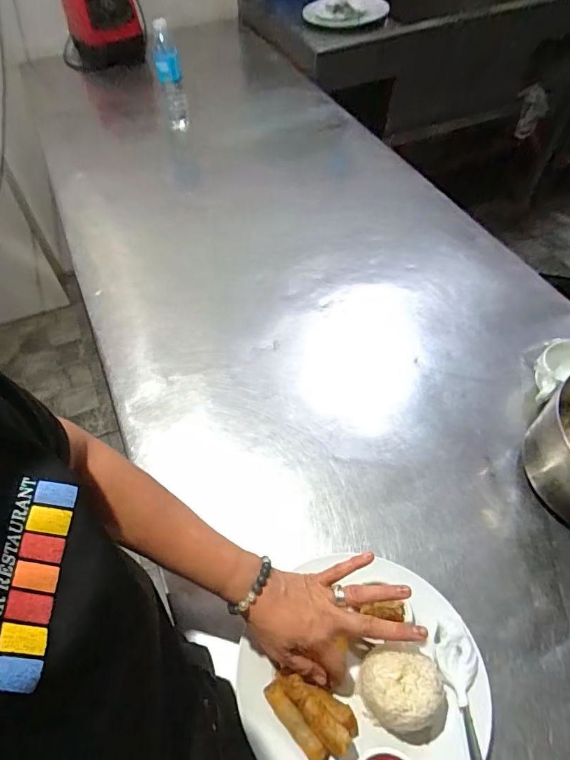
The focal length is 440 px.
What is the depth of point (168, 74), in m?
1.032
